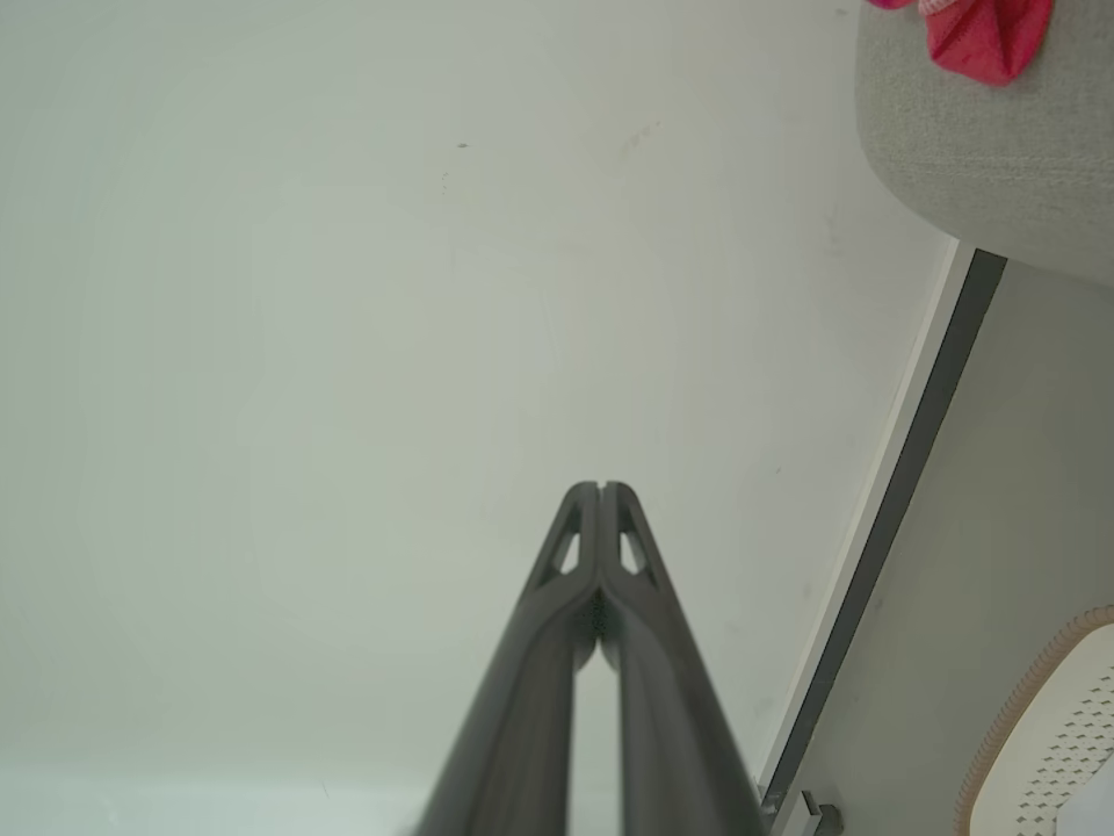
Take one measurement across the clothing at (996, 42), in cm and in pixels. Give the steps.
True size ≈ 3.6 cm
Opposite edges: (928, 42), (1040, 42)
Size in pixels = 1040 - 928 = 112 px
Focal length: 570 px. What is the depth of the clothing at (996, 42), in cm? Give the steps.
Depth = focal length × true size / size in pixels = 570 × 3.6 / 112 = 18.3 cm
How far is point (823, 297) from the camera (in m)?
0.63
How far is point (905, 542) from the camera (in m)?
0.78
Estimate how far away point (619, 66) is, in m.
0.52
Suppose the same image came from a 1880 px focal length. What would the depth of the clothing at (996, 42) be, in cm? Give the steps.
Depth = focal length × true size / size in pixels = 1880 × 3.6 / 112 = 60.4 cm
